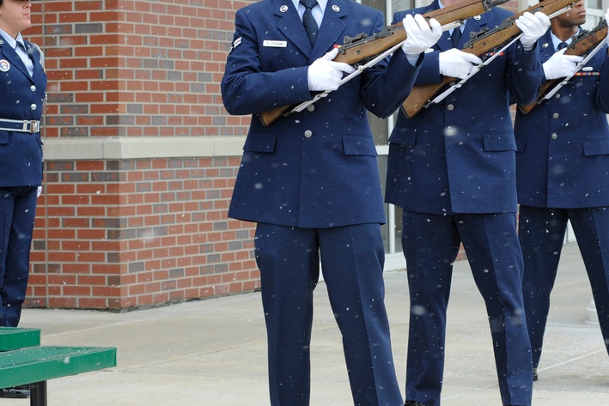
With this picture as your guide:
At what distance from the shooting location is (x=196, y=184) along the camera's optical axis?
15634 millimetres

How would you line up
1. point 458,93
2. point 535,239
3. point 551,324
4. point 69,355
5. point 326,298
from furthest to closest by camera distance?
point 326,298 > point 551,324 > point 535,239 > point 458,93 > point 69,355

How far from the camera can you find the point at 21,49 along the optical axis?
10470 millimetres

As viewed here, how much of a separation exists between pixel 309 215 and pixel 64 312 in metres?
7.45

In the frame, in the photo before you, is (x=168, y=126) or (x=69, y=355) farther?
(x=168, y=126)

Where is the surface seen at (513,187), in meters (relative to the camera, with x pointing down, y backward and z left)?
(-0.06, -8.64, -0.86)

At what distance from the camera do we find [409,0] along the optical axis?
19827 mm

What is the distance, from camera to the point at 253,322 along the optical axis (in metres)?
13.8

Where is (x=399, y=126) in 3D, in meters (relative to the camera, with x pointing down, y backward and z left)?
(-0.32, -8.90, -0.40)

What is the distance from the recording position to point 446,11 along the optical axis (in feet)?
25.9

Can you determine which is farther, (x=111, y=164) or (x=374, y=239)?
(x=111, y=164)

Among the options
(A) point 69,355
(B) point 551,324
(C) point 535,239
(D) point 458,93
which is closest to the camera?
(A) point 69,355

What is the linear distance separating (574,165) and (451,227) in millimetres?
1399

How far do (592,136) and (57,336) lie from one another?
3995mm

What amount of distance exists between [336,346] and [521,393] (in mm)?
3811

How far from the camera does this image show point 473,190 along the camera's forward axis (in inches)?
334

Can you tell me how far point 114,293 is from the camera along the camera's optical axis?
573 inches

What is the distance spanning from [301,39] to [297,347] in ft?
3.60

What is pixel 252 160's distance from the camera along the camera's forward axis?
298 inches

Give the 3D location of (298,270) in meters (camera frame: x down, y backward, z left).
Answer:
(0.24, -7.45, 0.02)

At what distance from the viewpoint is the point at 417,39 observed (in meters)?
7.27

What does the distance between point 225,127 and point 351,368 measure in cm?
885

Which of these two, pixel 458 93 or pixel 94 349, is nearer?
pixel 94 349
